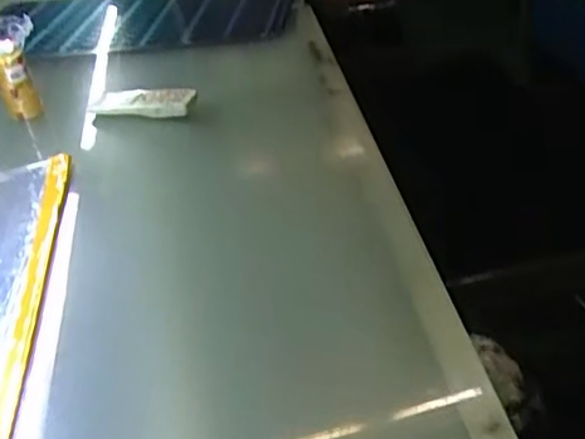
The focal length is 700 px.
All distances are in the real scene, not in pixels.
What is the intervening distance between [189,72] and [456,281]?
2.214 feet

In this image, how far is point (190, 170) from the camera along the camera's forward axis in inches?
36.09

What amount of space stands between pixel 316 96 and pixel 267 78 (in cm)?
8.6

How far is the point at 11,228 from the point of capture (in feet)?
2.530

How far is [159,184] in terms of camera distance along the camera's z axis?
0.941 metres

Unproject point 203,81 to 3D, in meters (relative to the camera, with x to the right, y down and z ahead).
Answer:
(-0.147, -0.227, 1.148)

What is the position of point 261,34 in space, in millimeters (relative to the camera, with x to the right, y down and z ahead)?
(-49, -286, 1075)

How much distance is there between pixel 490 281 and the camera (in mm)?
1410

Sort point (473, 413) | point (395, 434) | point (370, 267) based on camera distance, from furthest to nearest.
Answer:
point (395, 434) → point (370, 267) → point (473, 413)

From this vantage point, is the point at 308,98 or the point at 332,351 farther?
the point at 308,98

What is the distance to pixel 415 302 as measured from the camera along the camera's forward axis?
666 millimetres

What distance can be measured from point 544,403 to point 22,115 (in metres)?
1.068

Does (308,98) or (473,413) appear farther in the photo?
(308,98)

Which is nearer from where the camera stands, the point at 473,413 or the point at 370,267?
the point at 473,413

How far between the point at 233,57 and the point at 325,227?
343mm

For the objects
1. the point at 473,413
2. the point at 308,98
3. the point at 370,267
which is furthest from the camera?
the point at 308,98

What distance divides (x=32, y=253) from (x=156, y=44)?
1.538ft

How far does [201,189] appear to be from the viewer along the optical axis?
91.4cm

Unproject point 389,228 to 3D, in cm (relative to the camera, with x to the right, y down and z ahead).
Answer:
(10.1, 0.9, 72.9)

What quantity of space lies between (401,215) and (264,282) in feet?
0.977

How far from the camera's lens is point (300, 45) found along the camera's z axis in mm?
1059

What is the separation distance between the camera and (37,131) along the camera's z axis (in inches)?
38.86

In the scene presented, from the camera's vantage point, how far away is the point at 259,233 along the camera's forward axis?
928 mm
